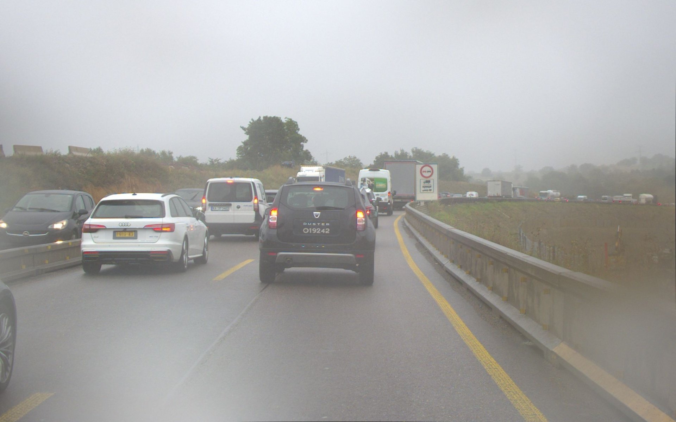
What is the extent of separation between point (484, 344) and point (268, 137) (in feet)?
23.4

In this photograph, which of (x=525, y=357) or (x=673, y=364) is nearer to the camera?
(x=673, y=364)

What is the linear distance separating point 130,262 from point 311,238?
12.3ft

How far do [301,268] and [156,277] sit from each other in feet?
10.4

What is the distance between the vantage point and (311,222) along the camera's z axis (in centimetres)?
1811

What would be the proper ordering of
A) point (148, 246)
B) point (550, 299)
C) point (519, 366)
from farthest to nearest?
1. point (148, 246)
2. point (550, 299)
3. point (519, 366)

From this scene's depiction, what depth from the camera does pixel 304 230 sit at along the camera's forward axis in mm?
18112

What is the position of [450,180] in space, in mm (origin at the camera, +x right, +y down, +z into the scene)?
(6090, -1392, 64061)

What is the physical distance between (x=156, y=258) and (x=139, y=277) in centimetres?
43

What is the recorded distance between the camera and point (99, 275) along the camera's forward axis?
2004 cm

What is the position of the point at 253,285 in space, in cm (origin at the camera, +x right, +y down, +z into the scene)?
(-123, 118, 1814)

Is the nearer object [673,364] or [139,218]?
[673,364]

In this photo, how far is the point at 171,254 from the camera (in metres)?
20.2

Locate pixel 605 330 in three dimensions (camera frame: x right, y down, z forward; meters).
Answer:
(2.01, 0.92, 8.97)

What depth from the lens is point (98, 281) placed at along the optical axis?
20148mm

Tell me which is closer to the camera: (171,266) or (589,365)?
(589,365)

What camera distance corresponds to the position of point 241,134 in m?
18.1

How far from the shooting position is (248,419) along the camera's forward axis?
804 cm

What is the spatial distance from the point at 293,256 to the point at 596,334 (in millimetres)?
9102

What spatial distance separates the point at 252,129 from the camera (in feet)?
59.5

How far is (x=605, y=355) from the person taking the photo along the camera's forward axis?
9099 mm

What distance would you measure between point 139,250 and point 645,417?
1374cm

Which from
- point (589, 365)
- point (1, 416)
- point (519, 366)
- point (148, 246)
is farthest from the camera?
point (148, 246)
